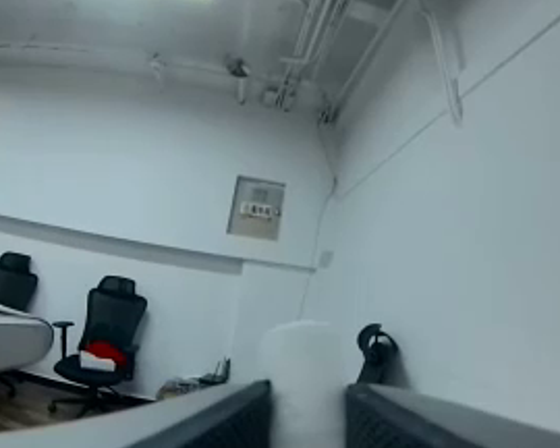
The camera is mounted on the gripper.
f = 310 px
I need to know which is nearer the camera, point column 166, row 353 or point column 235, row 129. point column 166, row 353
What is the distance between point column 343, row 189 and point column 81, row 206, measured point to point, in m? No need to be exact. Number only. 2.5
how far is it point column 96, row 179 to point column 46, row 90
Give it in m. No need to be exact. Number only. 1.3
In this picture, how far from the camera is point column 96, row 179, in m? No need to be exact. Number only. 2.9
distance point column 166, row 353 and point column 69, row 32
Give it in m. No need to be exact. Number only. 3.4
